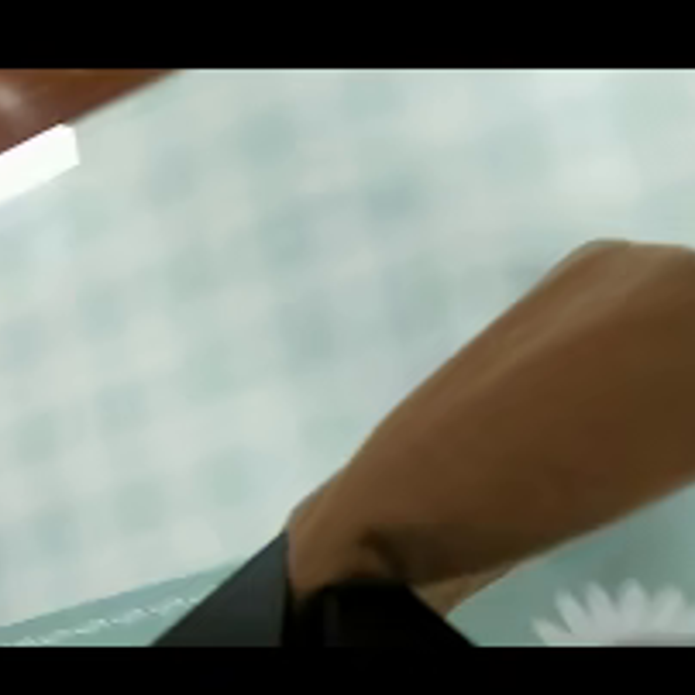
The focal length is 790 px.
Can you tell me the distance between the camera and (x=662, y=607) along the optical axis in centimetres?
47.6

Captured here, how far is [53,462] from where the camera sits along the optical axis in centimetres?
61.1

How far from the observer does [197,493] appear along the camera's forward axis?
573 mm

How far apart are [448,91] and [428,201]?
2.82 inches

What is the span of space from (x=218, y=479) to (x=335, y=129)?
26.3 cm

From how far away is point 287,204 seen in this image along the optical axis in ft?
1.862

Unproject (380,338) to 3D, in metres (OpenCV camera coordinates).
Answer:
(0.022, -0.006, 0.542)

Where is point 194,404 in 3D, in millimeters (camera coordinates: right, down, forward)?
(-114, 42, 579)

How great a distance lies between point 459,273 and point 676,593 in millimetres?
236

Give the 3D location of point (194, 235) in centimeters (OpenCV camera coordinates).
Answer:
(-11.4, -8.3, 58.8)

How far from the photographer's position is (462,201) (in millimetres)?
530

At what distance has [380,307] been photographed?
0.544 m

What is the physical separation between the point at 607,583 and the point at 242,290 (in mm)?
313

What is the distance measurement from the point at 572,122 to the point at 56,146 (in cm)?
38.9

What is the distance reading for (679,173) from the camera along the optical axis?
0.492 meters

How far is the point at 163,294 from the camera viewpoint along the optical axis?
0.595 metres

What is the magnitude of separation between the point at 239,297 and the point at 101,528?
0.210 meters

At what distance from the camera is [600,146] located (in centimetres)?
50.7
